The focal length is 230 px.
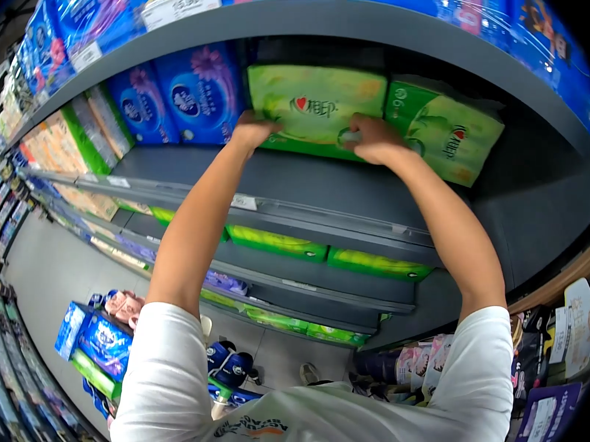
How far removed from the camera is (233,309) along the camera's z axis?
55.30 inches

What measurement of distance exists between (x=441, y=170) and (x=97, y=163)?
910 mm

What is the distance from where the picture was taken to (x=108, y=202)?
32.34 inches

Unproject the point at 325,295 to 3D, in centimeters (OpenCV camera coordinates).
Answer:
(9.4, 22.2, 65.0)

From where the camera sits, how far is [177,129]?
0.52 metres

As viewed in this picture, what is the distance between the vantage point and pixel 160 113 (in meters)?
0.49

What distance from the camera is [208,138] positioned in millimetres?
533

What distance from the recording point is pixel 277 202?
0.40 m

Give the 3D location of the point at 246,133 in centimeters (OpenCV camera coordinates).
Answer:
(-7.4, -13.8, 33.0)

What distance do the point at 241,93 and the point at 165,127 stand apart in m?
0.27

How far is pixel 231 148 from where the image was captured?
311mm

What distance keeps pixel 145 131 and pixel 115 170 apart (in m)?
0.16

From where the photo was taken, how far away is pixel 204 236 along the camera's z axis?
25.7 centimetres

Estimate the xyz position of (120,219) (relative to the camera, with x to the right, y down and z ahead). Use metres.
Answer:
(-0.867, -0.016, 0.885)

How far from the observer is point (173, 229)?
23.4 centimetres

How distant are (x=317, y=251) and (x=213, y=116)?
1.552ft

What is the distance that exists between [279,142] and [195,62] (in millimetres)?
265
